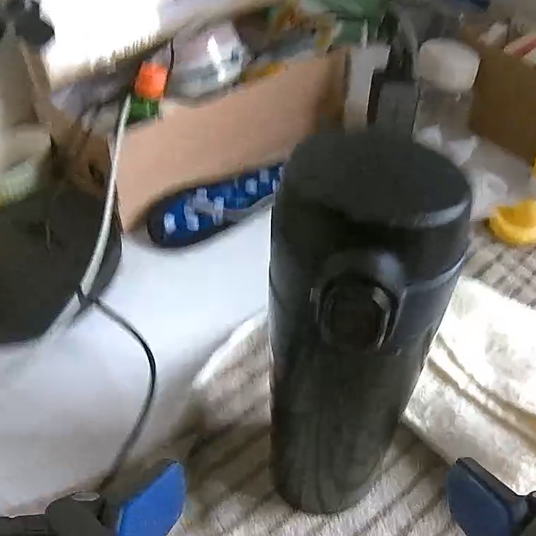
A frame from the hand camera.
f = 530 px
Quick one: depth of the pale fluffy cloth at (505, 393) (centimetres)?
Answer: 29.9 centimetres
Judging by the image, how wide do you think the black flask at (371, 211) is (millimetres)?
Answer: 56 millimetres
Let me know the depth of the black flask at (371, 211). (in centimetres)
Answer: 13.6 centimetres
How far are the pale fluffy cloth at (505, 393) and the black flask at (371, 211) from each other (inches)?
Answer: 7.9 inches
